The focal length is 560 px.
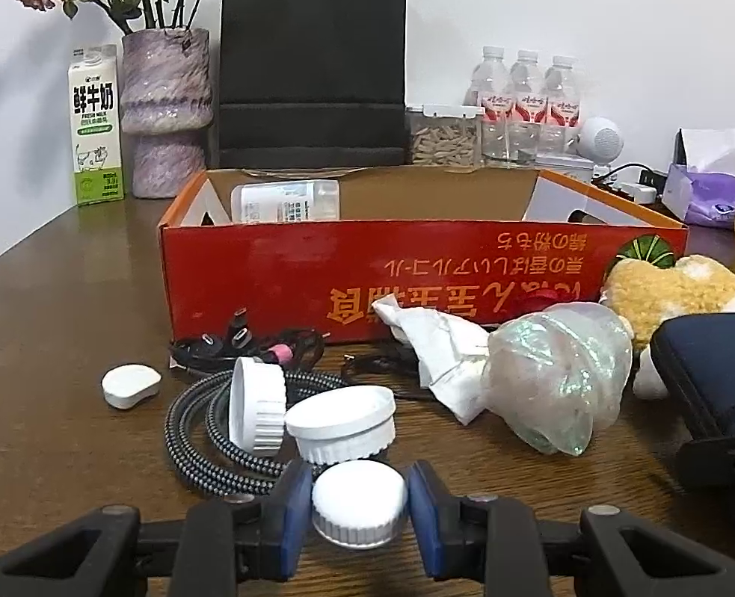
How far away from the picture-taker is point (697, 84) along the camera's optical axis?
89.2 centimetres

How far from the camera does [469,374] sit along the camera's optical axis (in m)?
0.259

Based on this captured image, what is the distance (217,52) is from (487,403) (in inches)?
28.10

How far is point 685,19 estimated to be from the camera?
0.843 metres

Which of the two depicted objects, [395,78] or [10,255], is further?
[395,78]

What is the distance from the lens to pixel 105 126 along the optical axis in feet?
2.346

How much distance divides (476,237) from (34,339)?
0.286 metres

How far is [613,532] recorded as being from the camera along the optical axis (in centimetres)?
8.3

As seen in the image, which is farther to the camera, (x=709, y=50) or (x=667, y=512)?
(x=709, y=50)

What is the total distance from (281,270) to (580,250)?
179 mm

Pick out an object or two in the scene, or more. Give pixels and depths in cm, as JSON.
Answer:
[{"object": "red cardboard box", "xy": [419, 263], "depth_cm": 30.7}, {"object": "white screw cap", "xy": [360, 503], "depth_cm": 13.2}]

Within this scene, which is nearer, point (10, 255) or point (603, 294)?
point (603, 294)

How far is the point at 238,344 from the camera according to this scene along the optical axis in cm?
25.7

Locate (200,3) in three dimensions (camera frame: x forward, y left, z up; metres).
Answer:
(0.750, 0.254, 0.460)

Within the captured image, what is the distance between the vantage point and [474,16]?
0.817m

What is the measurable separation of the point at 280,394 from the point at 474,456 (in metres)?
0.085

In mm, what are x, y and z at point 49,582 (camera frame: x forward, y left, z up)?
(62, 45, -39)

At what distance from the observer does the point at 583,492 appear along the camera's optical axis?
200 millimetres
